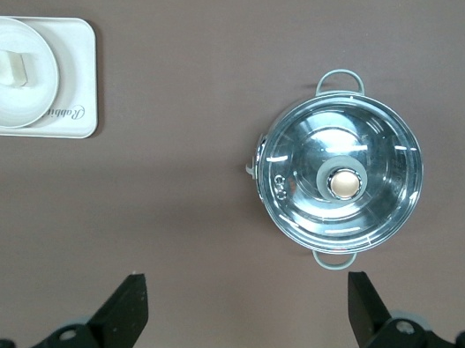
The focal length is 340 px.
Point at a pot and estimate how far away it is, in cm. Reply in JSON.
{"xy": [335, 168], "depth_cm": 46.7}
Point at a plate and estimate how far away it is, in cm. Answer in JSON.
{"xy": [12, 107], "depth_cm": 65.0}
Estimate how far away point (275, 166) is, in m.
0.544
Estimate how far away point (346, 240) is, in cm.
54.0
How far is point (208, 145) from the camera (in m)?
0.646
